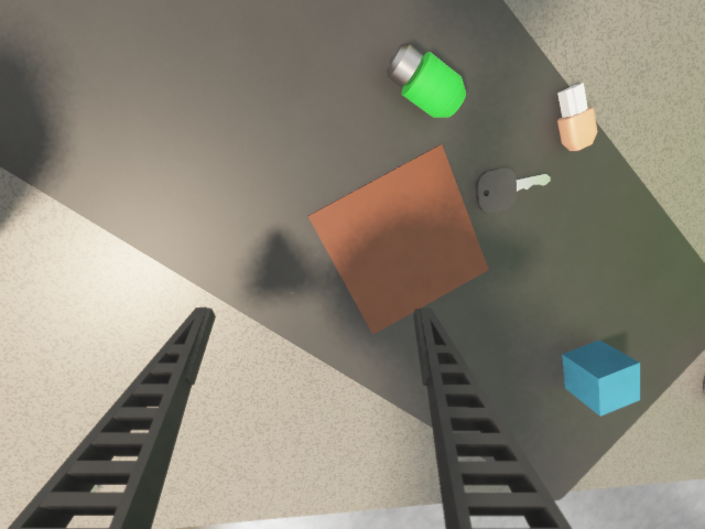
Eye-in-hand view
Question: What's the range from the camera to pixel (315,351)?
A: 0.49 m
B: 0.23 m
Answer: B

Question: Is the tile at (401,239) further back in the scene than the plug at (426,81)?
A: No
B: Yes
Answer: B

Question: How far back from the lens is the key at (502,189)?
A: 0.22 m
B: 0.33 m
Answer: A

Question: I'm wondering how far the cube at (602,377) is from the key at (502,189).
A: 0.30 m
B: 0.07 m
C: 0.15 m
Answer: C

Question: distance from camera to the cube at (602,377)?
A: 0.24 m
B: 0.47 m
Answer: A

